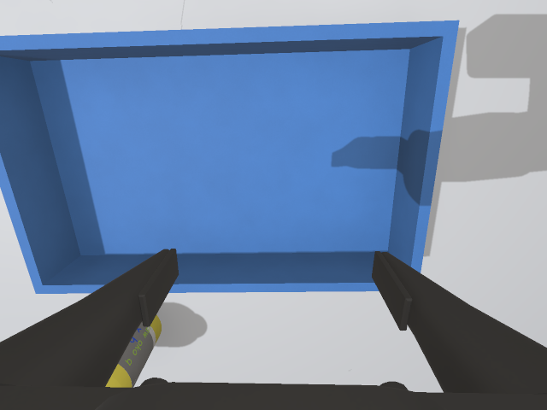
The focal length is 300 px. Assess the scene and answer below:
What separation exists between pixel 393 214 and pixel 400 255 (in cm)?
3.4

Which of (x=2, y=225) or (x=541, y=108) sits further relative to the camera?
(x=2, y=225)

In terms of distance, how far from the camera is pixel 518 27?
8.22 inches

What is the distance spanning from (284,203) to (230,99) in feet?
0.30

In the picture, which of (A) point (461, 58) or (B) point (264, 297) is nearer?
(A) point (461, 58)

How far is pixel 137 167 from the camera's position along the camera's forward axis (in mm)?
245

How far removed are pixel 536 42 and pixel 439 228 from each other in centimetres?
14.7

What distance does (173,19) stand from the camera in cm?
21.2

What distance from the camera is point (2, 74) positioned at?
19.9 centimetres

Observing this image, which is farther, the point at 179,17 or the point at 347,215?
the point at 347,215

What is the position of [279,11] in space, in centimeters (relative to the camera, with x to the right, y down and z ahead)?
(0.4, -13.3, 20.9)

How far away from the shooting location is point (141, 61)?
0.717ft

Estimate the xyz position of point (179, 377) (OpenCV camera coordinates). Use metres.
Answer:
(-0.099, 0.183, 0.322)

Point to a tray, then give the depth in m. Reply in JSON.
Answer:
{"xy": [223, 152], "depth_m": 0.239}

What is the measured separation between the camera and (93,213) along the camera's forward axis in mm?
258

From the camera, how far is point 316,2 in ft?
0.68

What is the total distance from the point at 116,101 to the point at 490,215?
1.021ft

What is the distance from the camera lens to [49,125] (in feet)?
0.77
